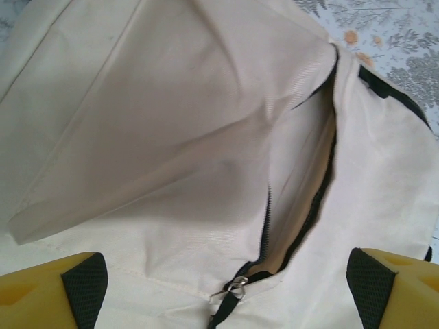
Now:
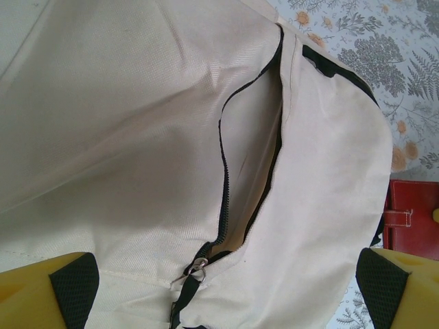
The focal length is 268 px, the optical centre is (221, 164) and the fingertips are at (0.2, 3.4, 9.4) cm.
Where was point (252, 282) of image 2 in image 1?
[288, 303]
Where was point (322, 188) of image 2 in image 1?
[366, 212]
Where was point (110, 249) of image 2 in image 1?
[160, 261]
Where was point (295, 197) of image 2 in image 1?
[336, 220]
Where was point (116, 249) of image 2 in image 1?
[166, 262]
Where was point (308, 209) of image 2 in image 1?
[349, 233]
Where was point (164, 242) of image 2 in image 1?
[209, 259]
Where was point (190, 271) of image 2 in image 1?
[230, 288]
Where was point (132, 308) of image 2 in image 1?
[174, 316]
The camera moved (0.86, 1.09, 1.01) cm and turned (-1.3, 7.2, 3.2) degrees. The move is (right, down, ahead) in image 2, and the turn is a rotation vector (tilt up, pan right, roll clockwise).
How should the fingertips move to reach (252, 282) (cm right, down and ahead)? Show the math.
Same point in image 1: (288, 303)
Lens distortion: small
Corrected for the turn = (288, 303) rotated by (1.3, -7.2, -3.2) degrees = (260, 289)
Shift in x = 260 - 252 = 8 px, too small to triangulate
Depth ~ 23.1 cm
Right of the camera = (x - centre x) * depth / focal length = (252 - 221) * 23.1 / 268 = 2.7 cm
Down from the camera = (y - centre y) * depth / focal length = (282 - 164) * 23.1 / 268 = 10.2 cm
From the fingertips = (right, down, depth) - fingertips = (2.7, 10.2, 23.1) - (0.2, 3.4, 9.4) = (2.5, 6.8, 13.7) cm
Is that point where the fingertips would close? no
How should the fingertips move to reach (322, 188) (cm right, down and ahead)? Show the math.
Same point in image 1: (366, 212)
Lens distortion: small
Corrected for the turn = (366, 212) rotated by (1.3, -7.2, -3.2) degrees = (327, 196)
Shift in y = 196 - 188 = 8 px, too small to triangulate
Depth ~ 27.6 cm
Right of the camera = (x - centre x) * depth / focal length = (322 - 221) * 27.6 / 268 = 10.4 cm
Down from the camera = (y - centre y) * depth / focal length = (188 - 164) * 27.6 / 268 = 2.5 cm
From the fingertips = (right, down, depth) - fingertips = (10.4, 2.5, 27.6) - (0.2, 3.4, 9.4) = (10.2, -0.9, 18.2) cm
Is that point where the fingertips would close? no
